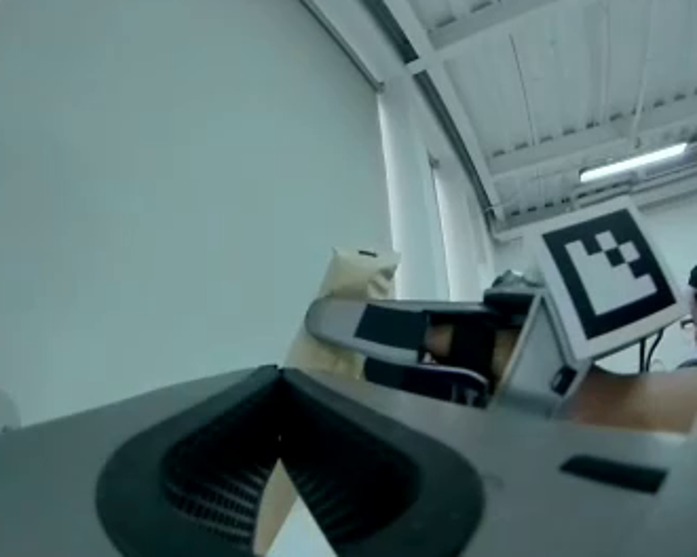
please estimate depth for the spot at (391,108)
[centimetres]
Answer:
Approximately 153.5 centimetres
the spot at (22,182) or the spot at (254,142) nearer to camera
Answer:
The spot at (22,182)
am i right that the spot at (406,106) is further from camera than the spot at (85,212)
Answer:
Yes
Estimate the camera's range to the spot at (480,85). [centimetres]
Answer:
Approximately 198.3 centimetres
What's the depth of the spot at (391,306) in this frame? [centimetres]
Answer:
Approximately 17.6 centimetres
